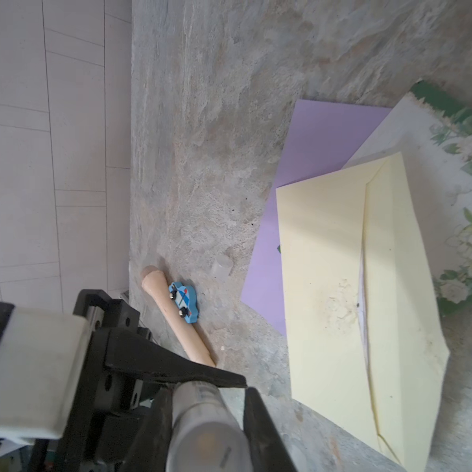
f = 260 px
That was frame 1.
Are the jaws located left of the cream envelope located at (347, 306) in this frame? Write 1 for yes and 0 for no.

1

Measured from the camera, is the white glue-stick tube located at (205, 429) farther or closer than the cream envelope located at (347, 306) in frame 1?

closer

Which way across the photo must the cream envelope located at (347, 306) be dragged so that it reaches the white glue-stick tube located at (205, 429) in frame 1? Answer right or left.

left

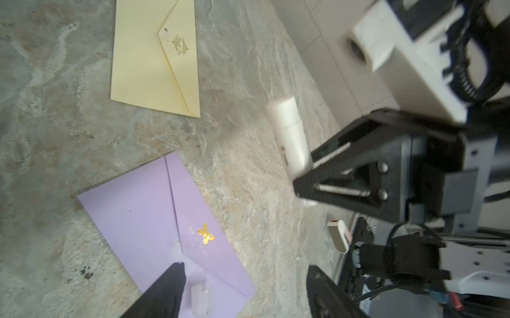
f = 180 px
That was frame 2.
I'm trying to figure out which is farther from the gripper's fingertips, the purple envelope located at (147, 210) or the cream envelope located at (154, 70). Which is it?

the cream envelope

